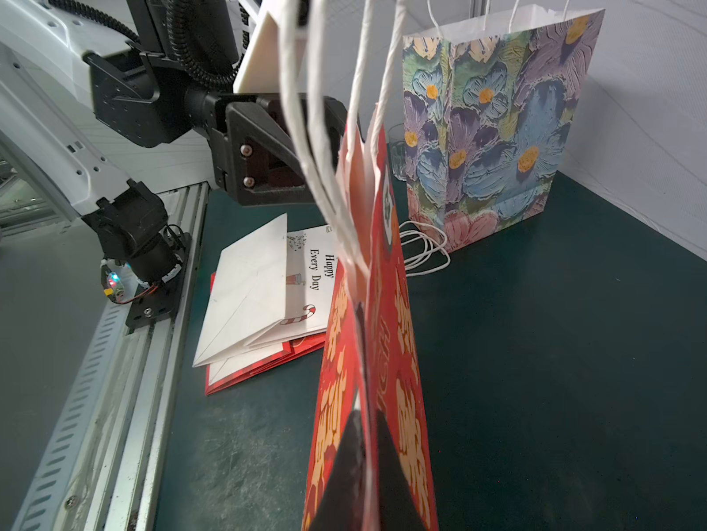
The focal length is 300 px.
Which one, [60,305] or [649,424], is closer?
[649,424]

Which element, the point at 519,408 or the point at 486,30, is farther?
the point at 486,30

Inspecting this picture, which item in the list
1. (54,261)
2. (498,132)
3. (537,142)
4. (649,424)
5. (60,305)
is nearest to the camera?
(649,424)

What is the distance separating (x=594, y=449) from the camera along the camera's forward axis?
0.923ft

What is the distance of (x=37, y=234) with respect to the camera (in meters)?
0.665

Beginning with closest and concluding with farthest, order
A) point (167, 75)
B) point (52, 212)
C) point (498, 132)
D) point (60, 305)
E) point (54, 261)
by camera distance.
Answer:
point (167, 75)
point (498, 132)
point (60, 305)
point (54, 261)
point (52, 212)

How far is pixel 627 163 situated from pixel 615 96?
10.7cm

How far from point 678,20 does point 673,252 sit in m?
0.302

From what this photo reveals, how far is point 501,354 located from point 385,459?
34.0cm

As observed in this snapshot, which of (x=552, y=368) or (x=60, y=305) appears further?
(x=60, y=305)

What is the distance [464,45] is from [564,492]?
40.7 cm

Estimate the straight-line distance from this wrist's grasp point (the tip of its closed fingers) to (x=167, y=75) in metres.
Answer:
0.256

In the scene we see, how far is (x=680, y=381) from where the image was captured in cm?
31.1

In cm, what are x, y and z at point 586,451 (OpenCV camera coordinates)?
(22.3, 16.6, 28.1)

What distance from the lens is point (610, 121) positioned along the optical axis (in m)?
0.501

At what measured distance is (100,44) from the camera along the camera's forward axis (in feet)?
0.811

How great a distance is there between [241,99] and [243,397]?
300mm

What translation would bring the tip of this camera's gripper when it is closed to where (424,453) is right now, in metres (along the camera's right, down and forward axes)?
(0.025, 0.021, 0.024)

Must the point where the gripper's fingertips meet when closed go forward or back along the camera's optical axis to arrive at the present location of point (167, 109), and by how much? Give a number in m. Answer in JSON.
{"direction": "forward", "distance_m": 0.132}

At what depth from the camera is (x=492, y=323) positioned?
15.23 inches

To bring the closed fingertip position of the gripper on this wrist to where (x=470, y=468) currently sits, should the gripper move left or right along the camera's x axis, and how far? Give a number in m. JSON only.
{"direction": "right", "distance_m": 0.108}

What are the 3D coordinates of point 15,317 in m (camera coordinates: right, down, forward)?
(-0.541, 0.076, 0.498)

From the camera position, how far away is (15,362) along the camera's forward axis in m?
0.433

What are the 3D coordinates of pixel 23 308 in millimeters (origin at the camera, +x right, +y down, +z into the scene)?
(-541, 65, 509)

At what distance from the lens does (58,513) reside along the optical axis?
301 mm

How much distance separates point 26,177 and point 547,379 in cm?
98.6

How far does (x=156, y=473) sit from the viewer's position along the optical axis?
0.314 meters
